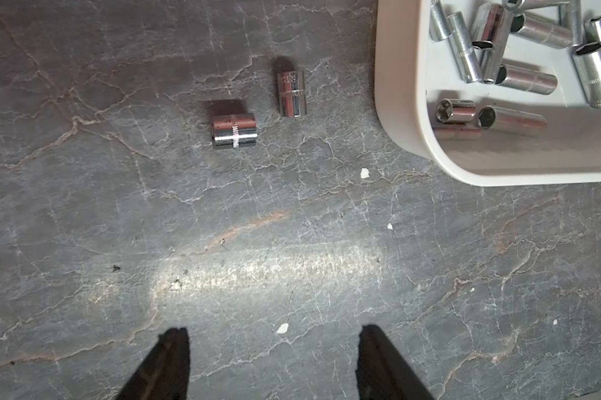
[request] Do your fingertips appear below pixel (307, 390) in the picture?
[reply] No.
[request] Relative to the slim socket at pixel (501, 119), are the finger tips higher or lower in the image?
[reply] In the image, the finger tips appear lower than the slim socket at pixel (501, 119).
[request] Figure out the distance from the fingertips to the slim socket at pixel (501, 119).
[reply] The separation between the fingertips and the slim socket at pixel (501, 119) measures 23.3 centimeters.
